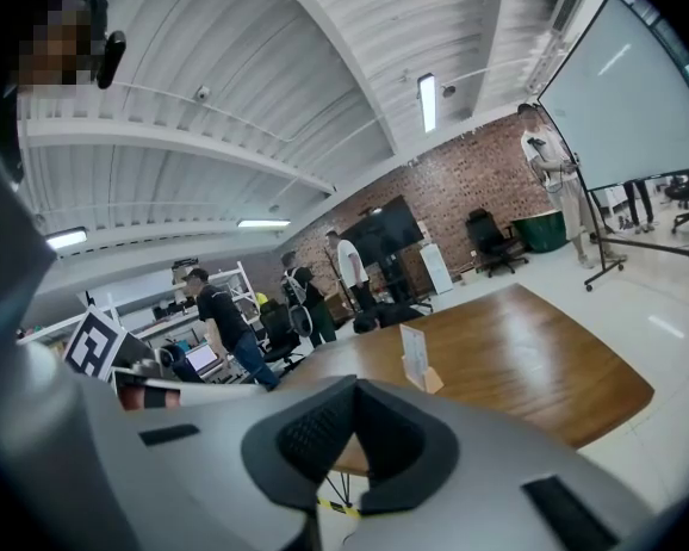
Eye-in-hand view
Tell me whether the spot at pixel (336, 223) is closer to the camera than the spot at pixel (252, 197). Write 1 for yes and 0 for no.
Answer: 0
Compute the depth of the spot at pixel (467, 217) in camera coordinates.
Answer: 2.73 m
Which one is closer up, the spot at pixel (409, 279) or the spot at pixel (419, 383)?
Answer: The spot at pixel (419, 383)
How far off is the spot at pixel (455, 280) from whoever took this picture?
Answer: 2.98 m
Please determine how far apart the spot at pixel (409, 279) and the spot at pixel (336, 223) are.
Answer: 1.95 m
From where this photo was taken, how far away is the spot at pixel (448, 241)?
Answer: 2.94 m
